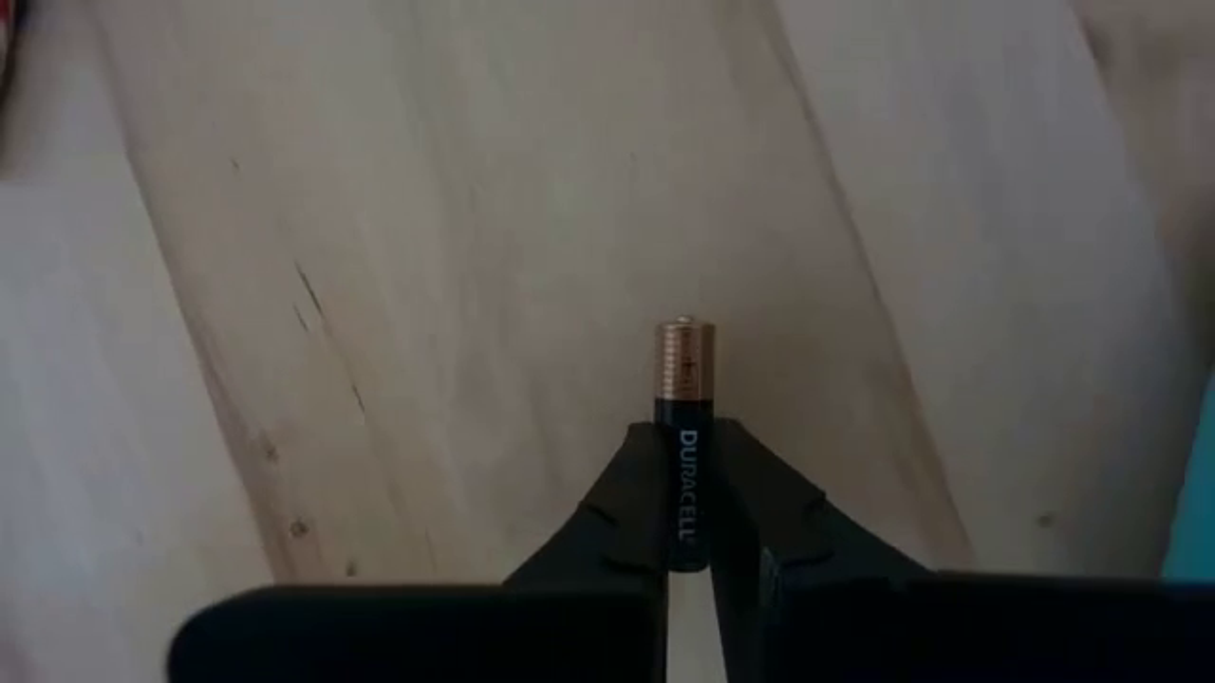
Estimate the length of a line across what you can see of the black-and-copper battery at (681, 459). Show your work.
Physical size: about 4.1 cm
Endpoints: (679, 570), (685, 318)
Size in pixels = sqrt((685 - 679)^2 + (570 - 318)^2) = 252 px
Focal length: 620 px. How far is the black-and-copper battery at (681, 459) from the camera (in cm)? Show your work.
Distance = focal length * physical size / size in pixels = 620 * 4.1 / 252 = 10.1 cm
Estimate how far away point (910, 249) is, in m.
0.11
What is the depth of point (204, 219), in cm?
13.4
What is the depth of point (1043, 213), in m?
0.11
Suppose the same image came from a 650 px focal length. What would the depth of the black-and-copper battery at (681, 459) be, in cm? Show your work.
Distance = focal length * physical size / size in pixels = 650 * 4.1 / 252 = 10.6 cm
